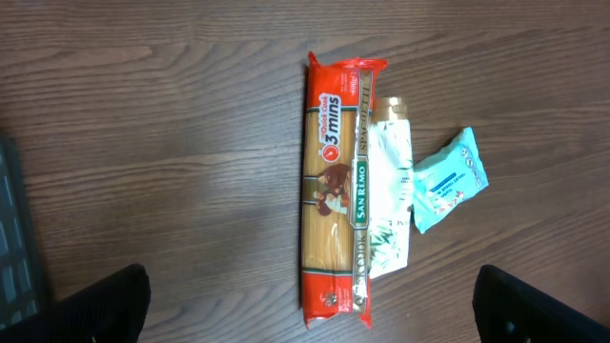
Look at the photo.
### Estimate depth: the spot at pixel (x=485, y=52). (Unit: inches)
17.1 in

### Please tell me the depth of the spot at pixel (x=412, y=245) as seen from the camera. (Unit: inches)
16.0 in

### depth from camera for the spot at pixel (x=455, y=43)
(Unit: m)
0.422 m

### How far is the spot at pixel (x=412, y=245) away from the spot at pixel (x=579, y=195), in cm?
30.1 cm

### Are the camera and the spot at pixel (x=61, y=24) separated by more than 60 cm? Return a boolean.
False

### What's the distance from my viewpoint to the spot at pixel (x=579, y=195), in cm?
47.6 cm

